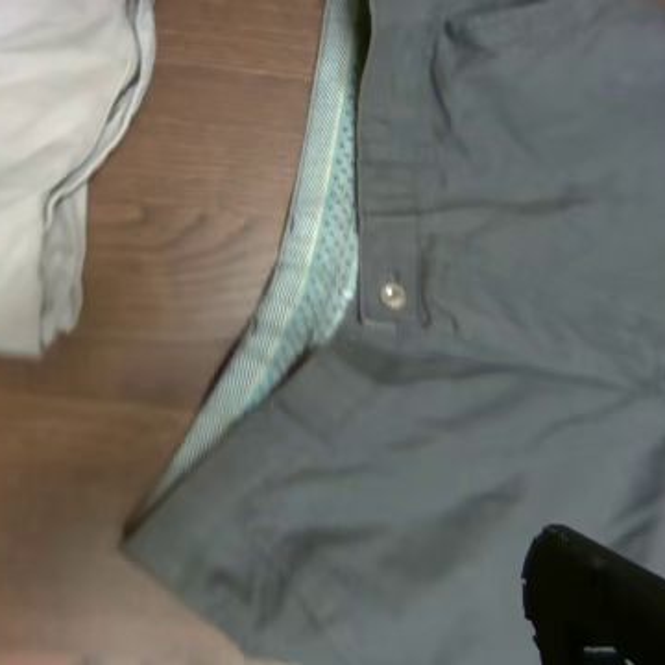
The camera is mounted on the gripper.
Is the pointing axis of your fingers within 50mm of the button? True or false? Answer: false
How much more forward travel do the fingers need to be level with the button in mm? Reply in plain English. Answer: In the pointing direction, the distance still to close between the jaws and the button is 283mm.
